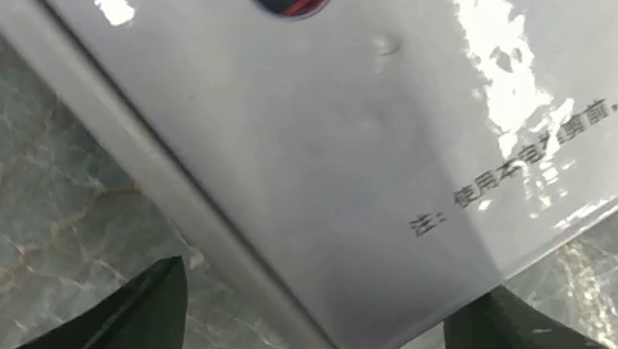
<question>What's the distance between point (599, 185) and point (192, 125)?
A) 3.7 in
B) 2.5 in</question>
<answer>B)</answer>
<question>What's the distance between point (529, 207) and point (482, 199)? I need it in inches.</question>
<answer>0.3 in</answer>
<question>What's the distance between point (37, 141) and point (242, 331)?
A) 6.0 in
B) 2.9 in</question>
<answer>B)</answer>
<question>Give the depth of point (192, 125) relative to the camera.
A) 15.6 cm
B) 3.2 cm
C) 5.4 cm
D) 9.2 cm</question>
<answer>D)</answer>
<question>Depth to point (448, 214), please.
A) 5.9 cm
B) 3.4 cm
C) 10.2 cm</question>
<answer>C)</answer>
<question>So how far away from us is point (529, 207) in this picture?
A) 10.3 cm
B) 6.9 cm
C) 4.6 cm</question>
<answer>A)</answer>
